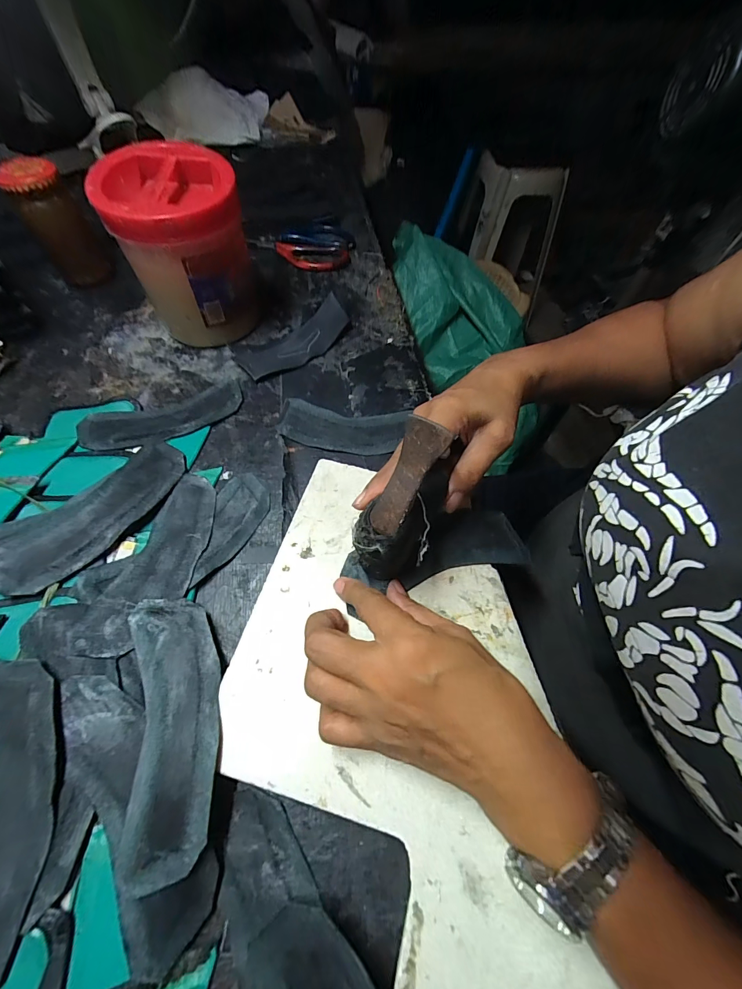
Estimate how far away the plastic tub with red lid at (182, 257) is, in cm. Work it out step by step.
Endpoints: (131, 145), (247, 335)
True size ≈ 22.7 cm
Size in pixels = √((247 − 131)² + (335 − 145)²) = 223 px
Focal length ≈ 370 px
Distance = focal length × true size / size in pixels = 370 × 22.7 / 223 = 37.7 cm
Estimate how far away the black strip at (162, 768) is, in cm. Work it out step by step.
Endpoints: (177, 601), (164, 889)
True size ≈ 17.6 cm
Size in pixels = √((177 − 164)² + (889 − 601)²) = 288 px
Distance = focal length × true size / size in pixels = 370 × 17.6 / 288 = 22.6 cm
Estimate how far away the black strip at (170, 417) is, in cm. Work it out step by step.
Endpoints: (78, 441), (243, 400)
True size ≈ 16.5 cm
Size in pixels = √((243 − 78)² + (441 − 400)²) = 170 px
Distance = focal length × true size / size in pixels = 370 × 16.5 / 170 = 35.9 cm
